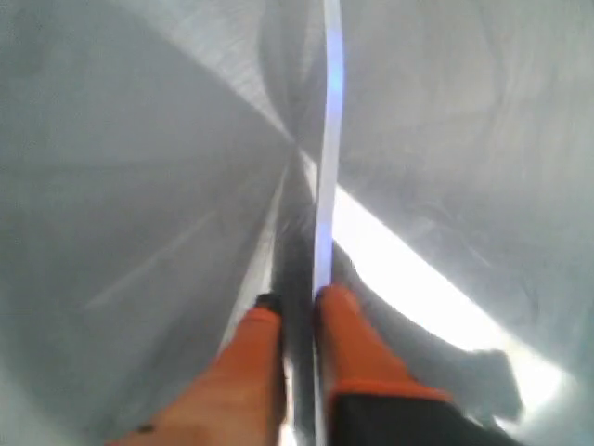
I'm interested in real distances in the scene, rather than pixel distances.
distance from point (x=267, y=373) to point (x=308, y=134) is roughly 0.09 meters
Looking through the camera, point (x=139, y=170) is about 0.15 meters away.
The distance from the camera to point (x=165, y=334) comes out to 0.14 meters.
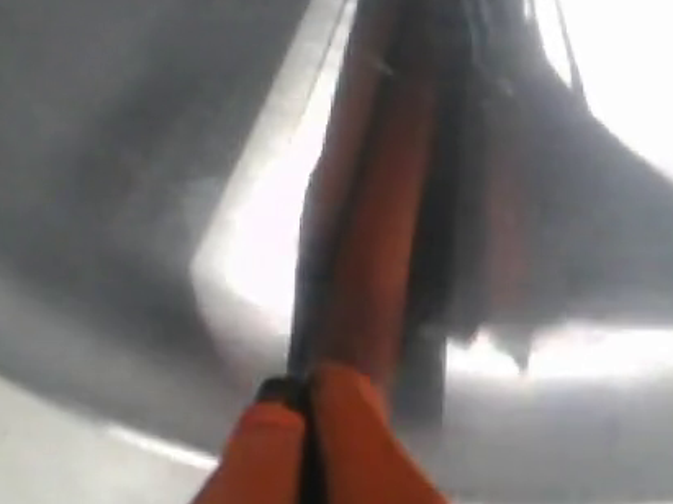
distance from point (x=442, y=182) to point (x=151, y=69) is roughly 0.05 meters
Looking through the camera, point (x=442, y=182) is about 0.12 meters away.
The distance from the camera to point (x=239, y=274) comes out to 0.13 meters.
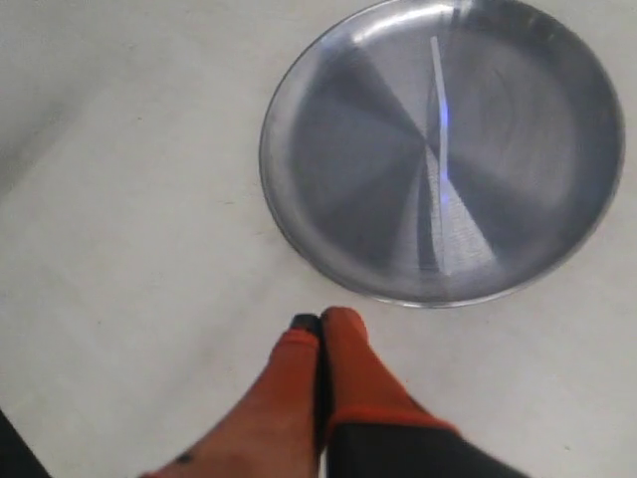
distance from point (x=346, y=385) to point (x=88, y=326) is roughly 0.37 meters
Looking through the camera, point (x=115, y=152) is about 0.45 meters away.
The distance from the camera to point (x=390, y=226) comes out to 0.36 meters.
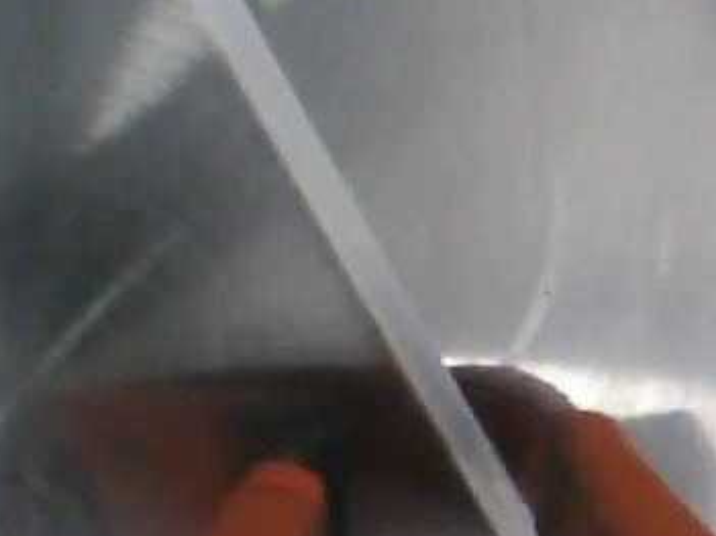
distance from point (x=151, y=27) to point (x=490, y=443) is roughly 0.07 meters
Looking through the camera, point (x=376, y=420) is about 0.13 meters away.
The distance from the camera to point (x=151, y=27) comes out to 0.12 meters.
